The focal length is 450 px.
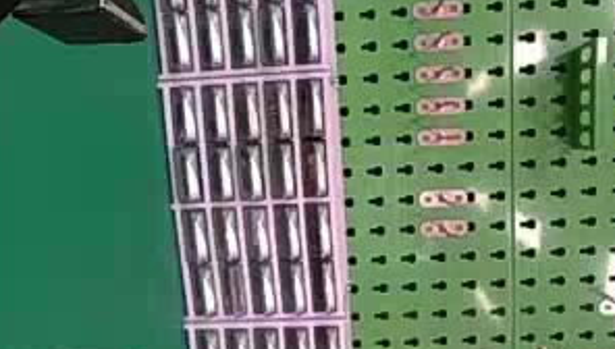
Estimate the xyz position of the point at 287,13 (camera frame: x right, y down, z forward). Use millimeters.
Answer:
(-23, -201, 579)

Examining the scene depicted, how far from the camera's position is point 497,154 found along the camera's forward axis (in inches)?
27.49

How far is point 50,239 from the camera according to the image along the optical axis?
405 millimetres

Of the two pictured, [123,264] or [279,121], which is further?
[279,121]

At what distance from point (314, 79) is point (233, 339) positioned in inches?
14.62

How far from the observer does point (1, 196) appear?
0.363m

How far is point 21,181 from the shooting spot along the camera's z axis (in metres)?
0.380

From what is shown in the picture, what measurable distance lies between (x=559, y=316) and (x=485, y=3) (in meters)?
0.529

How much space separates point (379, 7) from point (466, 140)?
25.5cm

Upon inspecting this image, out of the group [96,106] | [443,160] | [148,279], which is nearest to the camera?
[96,106]

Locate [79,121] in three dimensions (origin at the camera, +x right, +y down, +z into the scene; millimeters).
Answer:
(-216, -50, 457)

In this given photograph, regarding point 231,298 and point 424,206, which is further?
point 424,206

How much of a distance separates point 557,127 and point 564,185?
0.311 ft

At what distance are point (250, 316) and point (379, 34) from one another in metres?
0.470

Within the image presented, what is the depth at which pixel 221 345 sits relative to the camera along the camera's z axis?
24.72 inches

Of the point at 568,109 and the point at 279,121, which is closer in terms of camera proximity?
the point at 279,121

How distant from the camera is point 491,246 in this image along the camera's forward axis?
2.331 feet

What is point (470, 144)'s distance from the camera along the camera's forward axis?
704mm

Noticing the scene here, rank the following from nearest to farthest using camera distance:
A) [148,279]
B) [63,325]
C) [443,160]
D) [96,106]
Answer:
[63,325]
[96,106]
[148,279]
[443,160]

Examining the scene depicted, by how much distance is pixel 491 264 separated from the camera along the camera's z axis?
0.713 metres

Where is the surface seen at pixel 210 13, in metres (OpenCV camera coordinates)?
(-0.120, -0.204, 0.597)

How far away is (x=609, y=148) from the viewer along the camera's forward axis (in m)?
0.669

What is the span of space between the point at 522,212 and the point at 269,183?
0.416 metres
